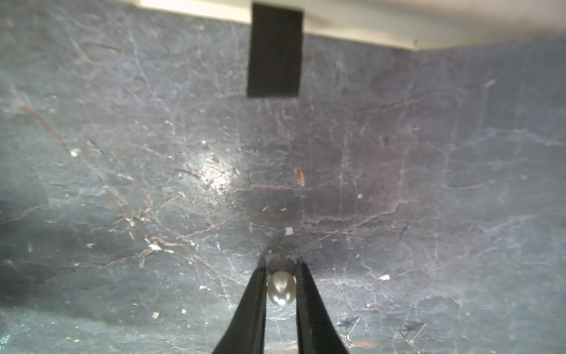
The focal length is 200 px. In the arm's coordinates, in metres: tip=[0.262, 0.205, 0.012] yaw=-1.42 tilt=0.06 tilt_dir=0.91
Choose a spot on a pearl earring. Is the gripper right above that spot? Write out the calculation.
Pearl earring: pixel (281, 288)
Where the gripper would land: (279, 284)
Gap right in the image ≈ 0.001 m
Gap up in the image ≈ 0.002 m
Image right, in the arm's axes = (cos(yaw), sin(yaw)) = (cos(-1.42), sin(-1.42)) = (0.150, -0.989)
Image up, in the arm's axes = (-sin(yaw), cos(yaw)) = (0.989, 0.150)
Move = gap right × image right + gap up × image up = 0.001 × (0.150, -0.989) + 0.002 × (0.989, 0.150) = (0.002, -0.001) m
Target = tip + move = (0.262, 0.205) + (0.002, -0.001) = (0.264, 0.204) m
Length of the move = √(0.002² + (-0.001)²) = 0.002 m
Lined up (within 0.02 m)? 0.002 < 0.02, so yes
